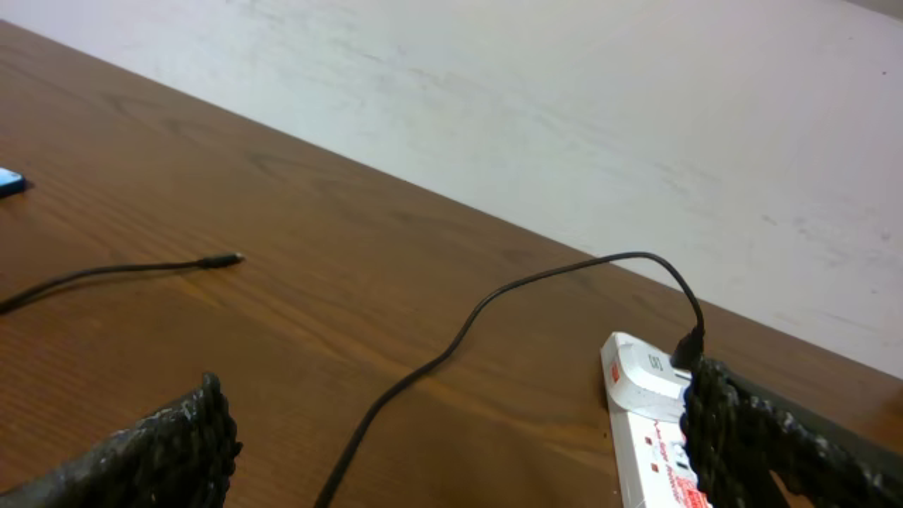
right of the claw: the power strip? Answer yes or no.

Yes.

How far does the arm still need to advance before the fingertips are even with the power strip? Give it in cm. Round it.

18

